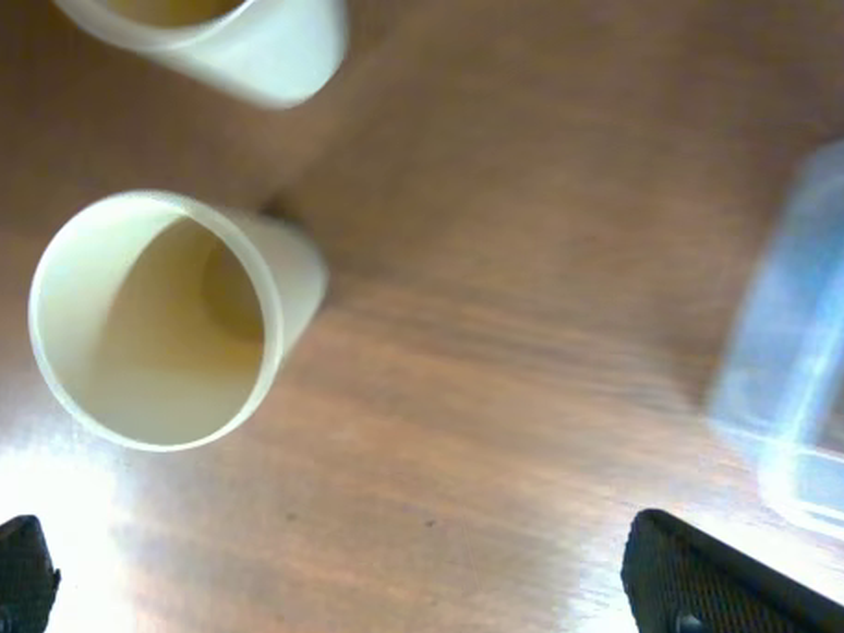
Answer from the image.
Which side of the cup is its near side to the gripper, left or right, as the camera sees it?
Right
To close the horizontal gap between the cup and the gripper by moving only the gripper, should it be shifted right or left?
Left
